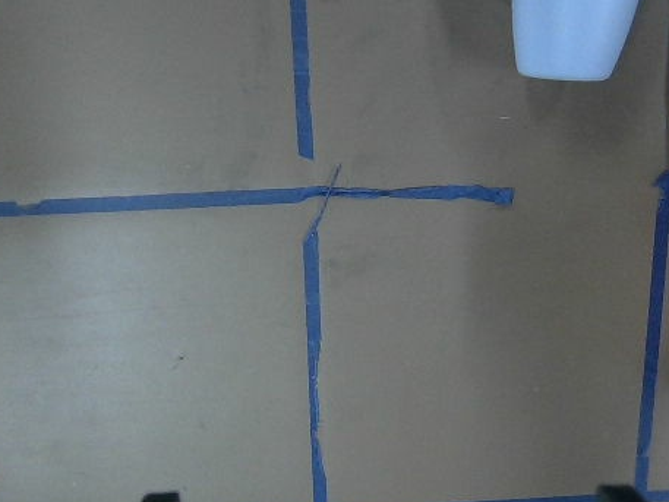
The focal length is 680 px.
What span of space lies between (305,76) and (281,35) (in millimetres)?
29

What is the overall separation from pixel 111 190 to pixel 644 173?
351 millimetres

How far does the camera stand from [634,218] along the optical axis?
0.458 meters

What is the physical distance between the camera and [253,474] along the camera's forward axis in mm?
495

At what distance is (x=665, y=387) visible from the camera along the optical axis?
0.488 m

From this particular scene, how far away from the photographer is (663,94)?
1.444 ft

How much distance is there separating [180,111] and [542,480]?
1.205 feet

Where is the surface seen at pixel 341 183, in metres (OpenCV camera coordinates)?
(0.005, -0.044, 0.448)

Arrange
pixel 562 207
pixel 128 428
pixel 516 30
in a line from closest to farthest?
pixel 516 30, pixel 562 207, pixel 128 428

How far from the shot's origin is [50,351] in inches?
18.52

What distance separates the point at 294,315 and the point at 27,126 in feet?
0.695

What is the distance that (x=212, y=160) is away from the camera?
0.442 metres

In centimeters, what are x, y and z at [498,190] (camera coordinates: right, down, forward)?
(10.9, -4.0, 45.2)

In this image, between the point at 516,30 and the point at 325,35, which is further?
the point at 325,35

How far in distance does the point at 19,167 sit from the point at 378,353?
268 millimetres

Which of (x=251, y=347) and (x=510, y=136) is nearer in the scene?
(x=510, y=136)

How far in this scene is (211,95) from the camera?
0.433m

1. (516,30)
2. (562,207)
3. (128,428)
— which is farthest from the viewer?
(128,428)

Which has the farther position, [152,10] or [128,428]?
[128,428]

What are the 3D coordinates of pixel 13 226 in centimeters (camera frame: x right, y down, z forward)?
(-21.1, -1.6, 44.9)

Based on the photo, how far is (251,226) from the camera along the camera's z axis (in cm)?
45.3

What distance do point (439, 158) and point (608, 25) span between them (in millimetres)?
126

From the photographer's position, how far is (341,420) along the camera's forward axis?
48.7 centimetres
